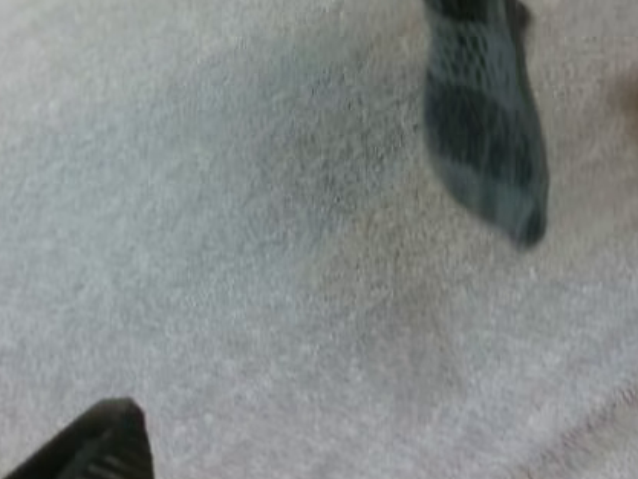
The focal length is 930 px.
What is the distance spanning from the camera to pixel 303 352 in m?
0.450

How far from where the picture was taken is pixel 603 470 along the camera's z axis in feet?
1.309

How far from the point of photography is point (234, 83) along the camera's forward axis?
1.809ft

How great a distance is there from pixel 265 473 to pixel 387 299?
0.102m

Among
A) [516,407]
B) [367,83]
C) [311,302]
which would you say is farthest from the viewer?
[367,83]

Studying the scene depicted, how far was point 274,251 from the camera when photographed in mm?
484

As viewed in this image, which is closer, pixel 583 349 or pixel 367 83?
pixel 583 349

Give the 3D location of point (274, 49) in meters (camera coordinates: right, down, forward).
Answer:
(-0.027, -0.114, 0.562)

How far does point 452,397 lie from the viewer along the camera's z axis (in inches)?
16.80

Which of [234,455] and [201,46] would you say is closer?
[234,455]

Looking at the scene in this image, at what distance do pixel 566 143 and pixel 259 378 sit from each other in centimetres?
20.6

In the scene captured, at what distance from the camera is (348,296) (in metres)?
0.463

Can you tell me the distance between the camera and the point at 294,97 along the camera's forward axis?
53.9cm

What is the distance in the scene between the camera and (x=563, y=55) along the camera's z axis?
527mm

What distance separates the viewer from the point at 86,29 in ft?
1.945

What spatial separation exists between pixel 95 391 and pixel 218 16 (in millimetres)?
250

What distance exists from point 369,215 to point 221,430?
13.4cm

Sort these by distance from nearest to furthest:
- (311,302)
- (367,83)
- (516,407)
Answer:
(516,407)
(311,302)
(367,83)

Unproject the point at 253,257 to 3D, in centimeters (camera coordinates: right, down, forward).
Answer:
(-3.4, 0.9, 48.4)

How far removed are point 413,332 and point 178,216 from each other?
14.5 cm

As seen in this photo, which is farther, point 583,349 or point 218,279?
point 218,279

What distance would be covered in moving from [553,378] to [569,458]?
0.038 meters

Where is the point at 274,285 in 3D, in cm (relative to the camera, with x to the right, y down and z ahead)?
(-2.2, 2.3, 47.3)
